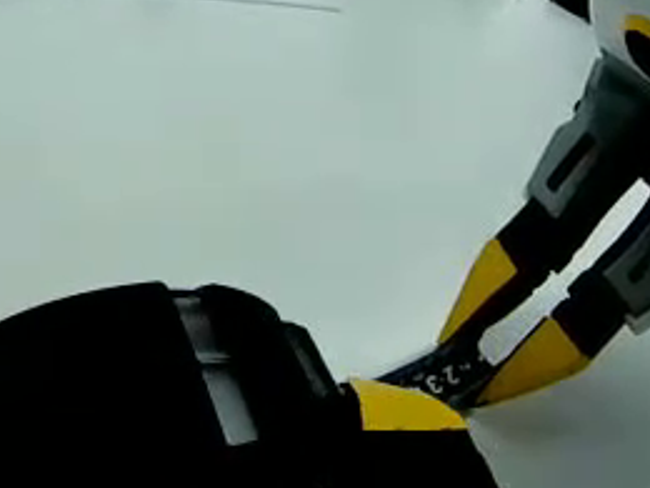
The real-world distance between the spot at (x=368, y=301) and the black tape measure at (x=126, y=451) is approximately 16.6 cm.
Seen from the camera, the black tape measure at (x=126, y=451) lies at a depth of 7.1 cm.
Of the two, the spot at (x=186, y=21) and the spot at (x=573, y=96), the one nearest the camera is the spot at (x=186, y=21).
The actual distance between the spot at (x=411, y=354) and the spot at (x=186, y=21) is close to 31.4 cm.
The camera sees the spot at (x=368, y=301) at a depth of 23.0 cm.
